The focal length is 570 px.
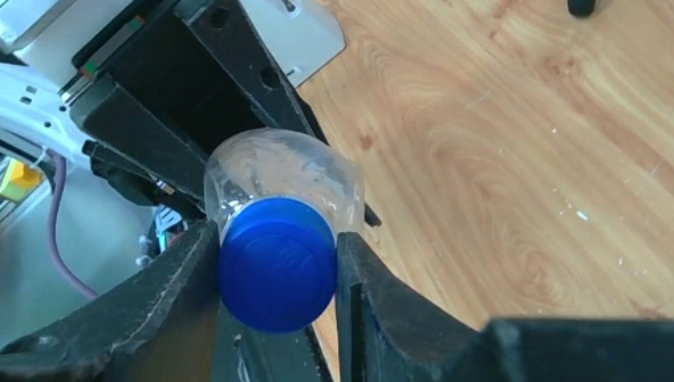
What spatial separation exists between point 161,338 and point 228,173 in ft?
0.327

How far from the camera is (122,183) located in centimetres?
49.6

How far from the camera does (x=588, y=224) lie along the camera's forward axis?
1.236 feet

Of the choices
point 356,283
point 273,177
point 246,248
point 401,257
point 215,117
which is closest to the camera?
point 356,283

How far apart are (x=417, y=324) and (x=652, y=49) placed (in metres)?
0.398

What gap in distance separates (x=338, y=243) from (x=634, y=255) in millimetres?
282

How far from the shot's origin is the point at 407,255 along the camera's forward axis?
44.1cm

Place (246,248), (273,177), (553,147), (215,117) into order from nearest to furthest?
(246,248)
(273,177)
(215,117)
(553,147)

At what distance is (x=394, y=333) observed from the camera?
0.079m

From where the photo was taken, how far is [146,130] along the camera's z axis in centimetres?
20.8

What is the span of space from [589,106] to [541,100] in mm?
35

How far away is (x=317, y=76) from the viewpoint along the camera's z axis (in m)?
0.595

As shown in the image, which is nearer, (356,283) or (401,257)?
(356,283)

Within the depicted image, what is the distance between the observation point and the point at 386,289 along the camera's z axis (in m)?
0.100

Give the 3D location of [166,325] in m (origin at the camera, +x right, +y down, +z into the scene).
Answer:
(-0.028, 0.022, 0.091)

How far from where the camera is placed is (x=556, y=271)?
375 mm

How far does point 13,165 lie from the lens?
2.837 feet

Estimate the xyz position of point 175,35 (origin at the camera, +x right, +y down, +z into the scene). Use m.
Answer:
(-0.060, -0.058, 0.207)

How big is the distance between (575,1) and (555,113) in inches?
3.52

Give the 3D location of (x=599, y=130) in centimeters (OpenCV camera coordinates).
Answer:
(17.9, -4.2, 40.0)

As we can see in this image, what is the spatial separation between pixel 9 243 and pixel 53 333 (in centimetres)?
86.6

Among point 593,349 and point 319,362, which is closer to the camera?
point 593,349
